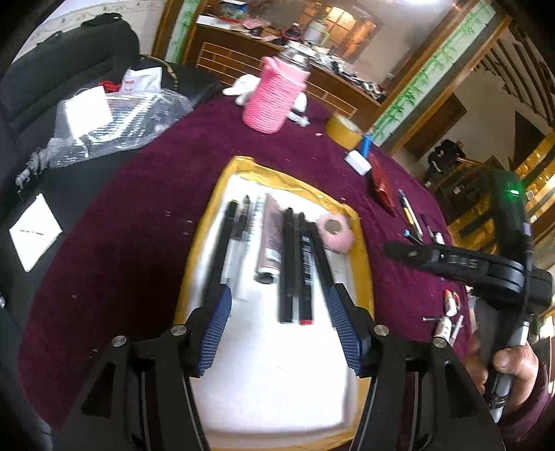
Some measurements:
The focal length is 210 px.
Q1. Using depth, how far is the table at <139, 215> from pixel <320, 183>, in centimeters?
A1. About 28.5 cm.

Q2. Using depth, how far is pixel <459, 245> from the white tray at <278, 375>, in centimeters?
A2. About 246.0 cm.

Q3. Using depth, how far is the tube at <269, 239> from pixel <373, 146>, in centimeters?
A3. About 60.7 cm.

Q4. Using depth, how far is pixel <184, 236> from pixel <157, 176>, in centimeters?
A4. About 9.0 cm.

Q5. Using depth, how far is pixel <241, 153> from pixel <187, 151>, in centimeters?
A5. About 8.3 cm.

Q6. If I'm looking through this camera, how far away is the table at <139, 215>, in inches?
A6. About 7.4 in.

